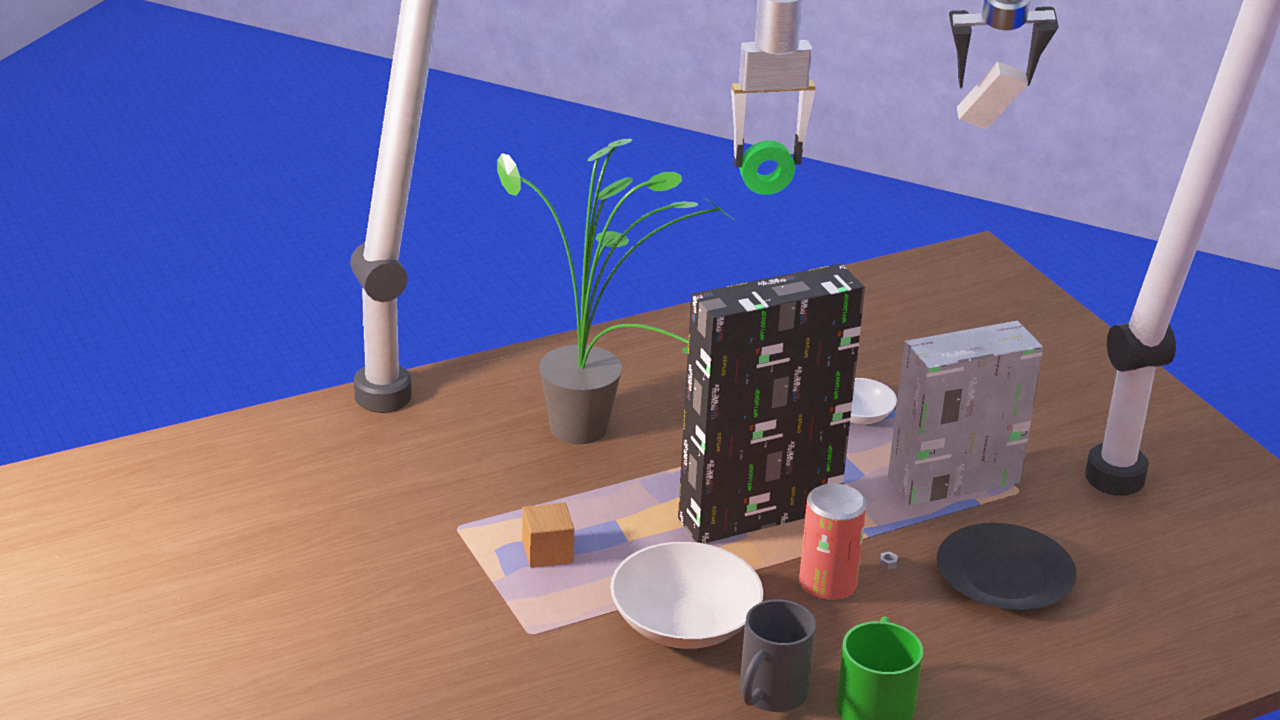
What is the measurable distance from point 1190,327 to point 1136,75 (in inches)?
23.33

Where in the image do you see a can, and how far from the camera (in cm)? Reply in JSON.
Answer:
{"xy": [832, 541], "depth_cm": 236.2}

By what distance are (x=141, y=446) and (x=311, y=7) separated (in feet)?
10.622

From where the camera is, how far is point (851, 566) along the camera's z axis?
2390 mm

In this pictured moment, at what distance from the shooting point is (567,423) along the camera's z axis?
8.627 feet

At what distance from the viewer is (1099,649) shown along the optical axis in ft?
7.739

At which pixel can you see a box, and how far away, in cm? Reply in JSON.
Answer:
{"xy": [963, 411], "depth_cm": 251.6}

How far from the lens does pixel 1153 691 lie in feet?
7.558

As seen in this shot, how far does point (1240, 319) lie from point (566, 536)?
2.675 m

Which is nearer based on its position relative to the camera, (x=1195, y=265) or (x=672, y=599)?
(x=672, y=599)

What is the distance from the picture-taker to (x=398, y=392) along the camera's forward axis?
8.794ft

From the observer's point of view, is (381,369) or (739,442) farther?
(381,369)

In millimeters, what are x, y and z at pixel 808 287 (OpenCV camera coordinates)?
(188, -81, 2378)

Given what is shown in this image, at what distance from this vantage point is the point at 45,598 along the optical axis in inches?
93.05

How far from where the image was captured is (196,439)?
8.623 ft

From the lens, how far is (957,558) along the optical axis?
2470 mm

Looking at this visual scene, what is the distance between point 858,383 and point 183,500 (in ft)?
2.836

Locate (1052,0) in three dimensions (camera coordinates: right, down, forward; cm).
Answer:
(92.7, -80.8, 478.6)
